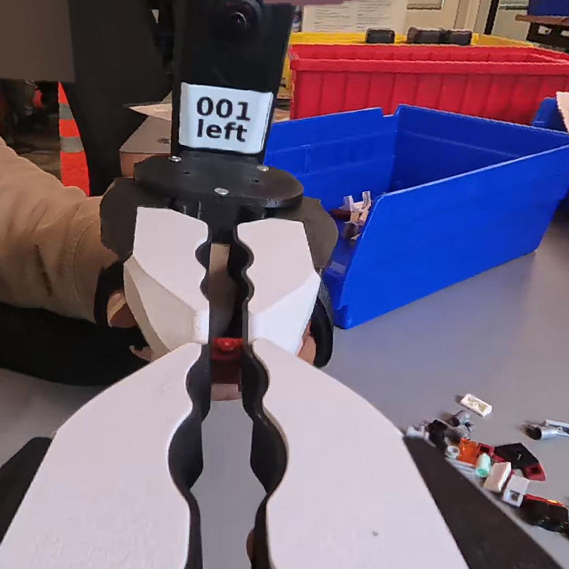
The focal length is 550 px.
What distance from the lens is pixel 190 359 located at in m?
0.12

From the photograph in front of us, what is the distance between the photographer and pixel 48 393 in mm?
320

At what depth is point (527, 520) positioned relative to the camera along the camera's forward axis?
257 millimetres

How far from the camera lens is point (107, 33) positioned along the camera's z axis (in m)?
1.22

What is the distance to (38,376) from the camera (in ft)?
1.09

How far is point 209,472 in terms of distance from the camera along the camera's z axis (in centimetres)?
26.9

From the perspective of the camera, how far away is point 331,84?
81.9 cm

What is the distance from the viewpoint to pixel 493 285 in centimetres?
49.6

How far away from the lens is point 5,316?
370 mm
